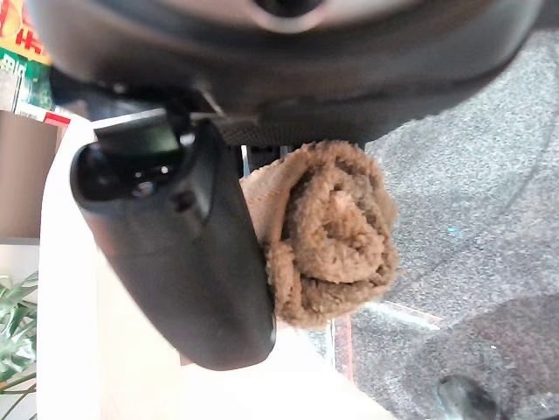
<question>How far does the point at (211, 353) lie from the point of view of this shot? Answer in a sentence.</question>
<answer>The camera is 3.3 inches from the point at (211, 353).</answer>
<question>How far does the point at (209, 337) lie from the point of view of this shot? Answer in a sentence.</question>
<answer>The camera is 3.2 inches from the point at (209, 337).</answer>
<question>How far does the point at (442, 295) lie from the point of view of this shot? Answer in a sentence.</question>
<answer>The camera is 17.0 inches from the point at (442, 295).</answer>
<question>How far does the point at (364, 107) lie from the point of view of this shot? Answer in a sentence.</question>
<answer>The camera is 2.5 inches from the point at (364, 107).</answer>
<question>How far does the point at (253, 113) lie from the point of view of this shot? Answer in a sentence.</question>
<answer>The camera is 2.4 inches from the point at (253, 113).</answer>
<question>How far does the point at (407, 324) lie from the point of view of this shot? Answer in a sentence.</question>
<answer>The camera is 18.0 inches from the point at (407, 324).</answer>
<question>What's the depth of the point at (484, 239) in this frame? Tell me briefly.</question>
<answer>Estimated at 16.0 inches.</answer>
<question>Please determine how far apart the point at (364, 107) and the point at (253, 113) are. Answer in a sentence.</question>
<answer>That's roughly 1.0 inches.</answer>
